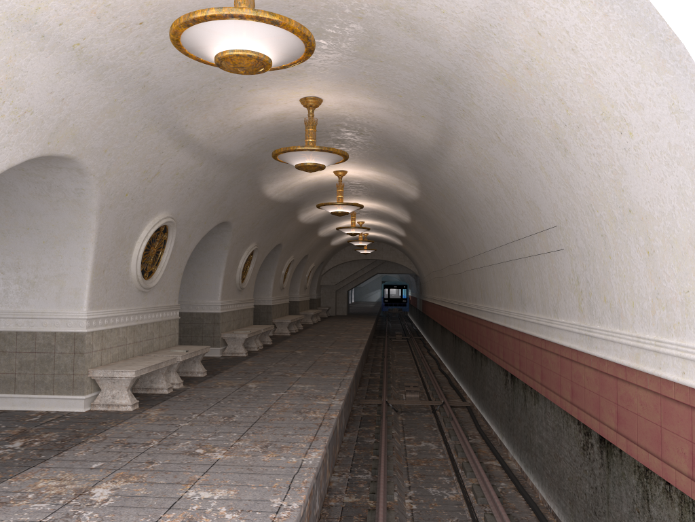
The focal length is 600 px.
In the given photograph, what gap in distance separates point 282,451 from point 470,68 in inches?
153

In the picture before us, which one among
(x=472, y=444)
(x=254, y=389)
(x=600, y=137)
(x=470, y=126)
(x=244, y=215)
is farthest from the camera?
(x=244, y=215)

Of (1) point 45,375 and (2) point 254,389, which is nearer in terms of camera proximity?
(1) point 45,375

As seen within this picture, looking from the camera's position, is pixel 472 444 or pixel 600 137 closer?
pixel 600 137

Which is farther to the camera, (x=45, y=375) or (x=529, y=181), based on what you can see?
(x=45, y=375)

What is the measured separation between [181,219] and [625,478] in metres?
7.34

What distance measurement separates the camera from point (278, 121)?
8.68 meters

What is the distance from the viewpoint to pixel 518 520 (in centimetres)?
671

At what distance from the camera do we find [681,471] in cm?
379

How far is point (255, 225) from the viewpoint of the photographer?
46.4 feet

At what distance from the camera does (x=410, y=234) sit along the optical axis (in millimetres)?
20677

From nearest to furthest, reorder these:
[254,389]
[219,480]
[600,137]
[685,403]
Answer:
[685,403], [600,137], [219,480], [254,389]

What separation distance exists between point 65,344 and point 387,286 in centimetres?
4118

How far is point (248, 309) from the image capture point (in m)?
16.1

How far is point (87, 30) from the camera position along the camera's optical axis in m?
4.84

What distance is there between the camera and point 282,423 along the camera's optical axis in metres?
6.89

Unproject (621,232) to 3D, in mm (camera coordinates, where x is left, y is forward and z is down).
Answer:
(-2033, 4469, -209)

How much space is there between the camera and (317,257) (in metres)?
27.0

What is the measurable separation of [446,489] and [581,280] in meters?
3.93

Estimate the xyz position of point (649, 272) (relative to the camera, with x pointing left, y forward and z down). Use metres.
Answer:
(-2.08, 4.13, 0.08)

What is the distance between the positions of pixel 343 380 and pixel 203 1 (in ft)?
21.7

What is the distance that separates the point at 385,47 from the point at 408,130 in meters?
2.56

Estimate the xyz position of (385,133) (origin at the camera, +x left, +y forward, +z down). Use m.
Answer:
(-0.57, 9.01, -1.90)
